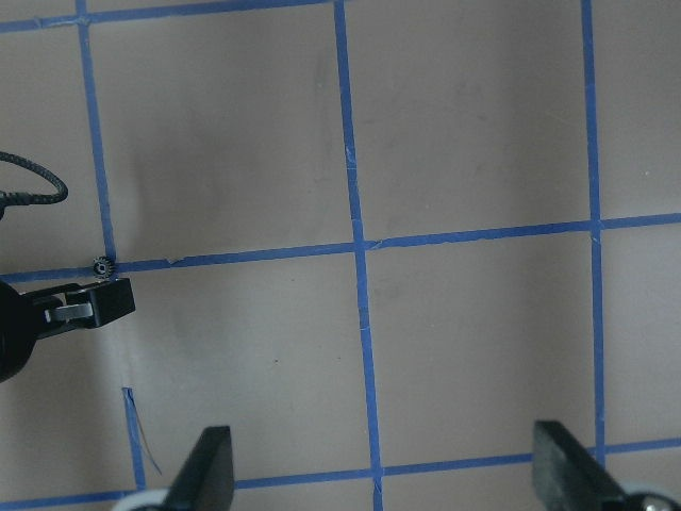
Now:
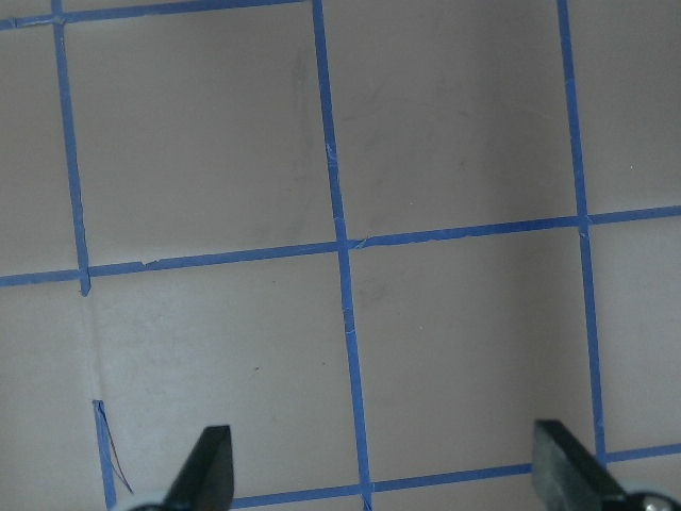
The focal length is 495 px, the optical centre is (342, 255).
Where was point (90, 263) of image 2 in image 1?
[118, 260]
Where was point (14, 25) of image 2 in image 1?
[39, 24]
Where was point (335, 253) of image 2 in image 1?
[352, 254]
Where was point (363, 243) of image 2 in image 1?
[379, 244]
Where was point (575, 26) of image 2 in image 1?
[598, 29]
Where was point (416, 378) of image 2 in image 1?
[427, 373]
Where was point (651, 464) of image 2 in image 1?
[648, 457]
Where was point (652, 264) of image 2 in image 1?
[661, 269]
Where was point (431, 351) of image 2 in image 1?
[442, 348]
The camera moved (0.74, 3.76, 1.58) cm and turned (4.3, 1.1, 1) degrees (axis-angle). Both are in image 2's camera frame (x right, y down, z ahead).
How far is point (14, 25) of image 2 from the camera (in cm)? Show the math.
Match in image 1: (39, 24)
Lens distortion: small
With the camera's turn undone = (39, 24) rotated by (-4.3, -1.1, -1) degrees = (32, 71)
Parallax in y = 71 - 25 = 46 px
Pixels from centre = 71 - 255 = -184 px
Depth = (focal length · move down - pixels from centre · move ahead) / parallax = (495 · 3.76 - (-184) · 1.58) / 46 = (1861.2 - (-290.72)) / 46 = 2151.92 / 46 = 46.8 cm
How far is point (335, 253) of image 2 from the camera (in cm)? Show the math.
Match in image 1: (352, 254)
Lens distortion: small
With the camera's turn undone = (352, 254) rotated by (-4.3, -1.1, -1) degrees = (343, 291)
Parallax in y = 291 - 253 = 38 px
Pixels from centre = 291 - 255 = 36 px
Depth = (focal length · move down - pixels from centre · move ahead) / parallax = (495 · 3.76 - 36 · 1.58) / 38 = (1861.2 - 56.88) / 38 = 1804.32 / 38 = 47.5 cm
